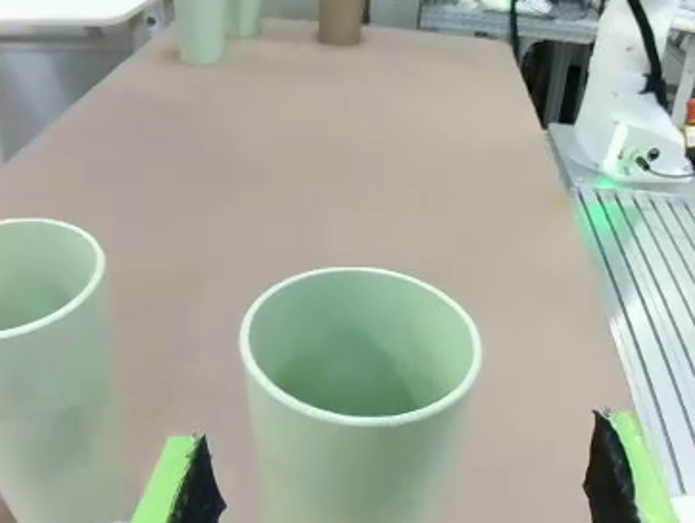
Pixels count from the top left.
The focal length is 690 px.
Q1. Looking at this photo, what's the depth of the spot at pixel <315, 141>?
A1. Close to 30.7 inches.

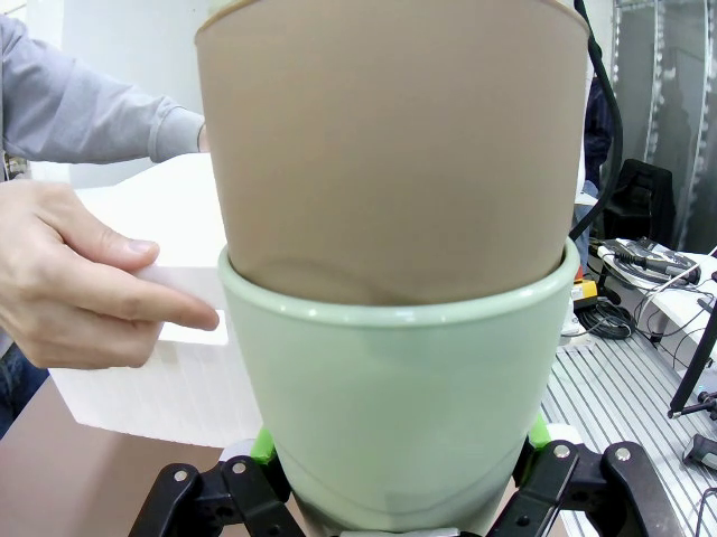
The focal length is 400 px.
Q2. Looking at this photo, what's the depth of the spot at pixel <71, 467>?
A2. Close to 12.1 inches.

